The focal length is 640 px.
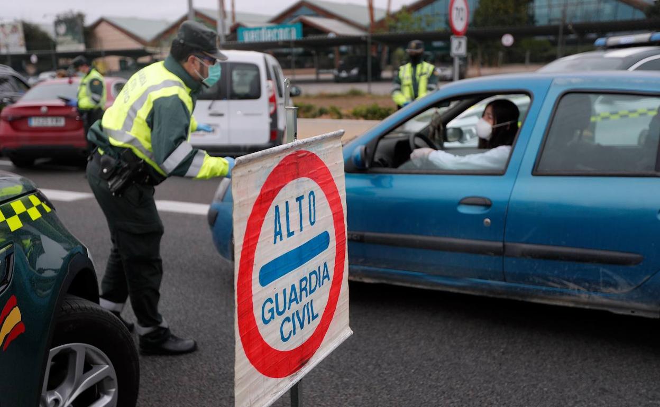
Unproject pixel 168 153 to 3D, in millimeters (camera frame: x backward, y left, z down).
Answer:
(-2936, 743, -231)

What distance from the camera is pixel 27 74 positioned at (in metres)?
46.2

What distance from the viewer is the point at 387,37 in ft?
114

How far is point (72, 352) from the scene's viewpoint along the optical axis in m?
2.23

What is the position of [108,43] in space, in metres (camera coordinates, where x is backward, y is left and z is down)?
(-66.81, 23.31, -16.81)

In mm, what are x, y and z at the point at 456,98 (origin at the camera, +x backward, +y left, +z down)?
(-3758, -748, -623)

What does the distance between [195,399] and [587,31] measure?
28.9 metres

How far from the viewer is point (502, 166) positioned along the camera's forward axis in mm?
3627

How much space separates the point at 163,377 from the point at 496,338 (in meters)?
1.80

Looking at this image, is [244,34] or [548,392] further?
[244,34]

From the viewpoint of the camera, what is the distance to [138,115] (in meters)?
3.03

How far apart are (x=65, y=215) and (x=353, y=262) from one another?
4.09m

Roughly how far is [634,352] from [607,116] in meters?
1.28

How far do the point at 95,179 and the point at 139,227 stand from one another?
13.7 inches

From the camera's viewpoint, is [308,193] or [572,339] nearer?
[308,193]

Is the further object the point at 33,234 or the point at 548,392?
the point at 548,392

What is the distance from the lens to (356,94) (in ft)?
80.7

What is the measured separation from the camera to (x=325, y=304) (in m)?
2.15

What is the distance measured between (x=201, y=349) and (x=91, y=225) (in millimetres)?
3265

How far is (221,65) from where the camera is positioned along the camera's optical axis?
9109 mm

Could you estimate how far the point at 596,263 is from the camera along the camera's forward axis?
3.19 meters

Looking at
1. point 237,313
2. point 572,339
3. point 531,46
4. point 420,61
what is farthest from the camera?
point 531,46

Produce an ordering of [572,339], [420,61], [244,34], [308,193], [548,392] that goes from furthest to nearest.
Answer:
1. [244,34]
2. [420,61]
3. [572,339]
4. [548,392]
5. [308,193]
